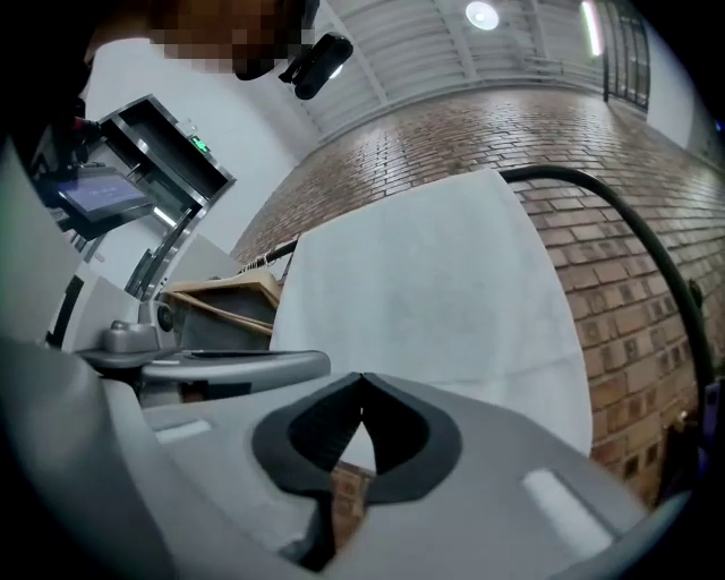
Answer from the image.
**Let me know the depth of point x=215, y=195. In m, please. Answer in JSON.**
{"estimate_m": 1.625}

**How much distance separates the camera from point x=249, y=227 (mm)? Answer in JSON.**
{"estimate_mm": 1827}

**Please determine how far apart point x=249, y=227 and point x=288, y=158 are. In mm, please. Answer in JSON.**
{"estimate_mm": 1867}

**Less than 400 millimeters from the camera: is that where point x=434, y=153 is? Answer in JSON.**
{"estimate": false}

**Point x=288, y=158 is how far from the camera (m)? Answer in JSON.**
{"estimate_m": 2.607}

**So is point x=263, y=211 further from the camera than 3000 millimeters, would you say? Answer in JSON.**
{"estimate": false}

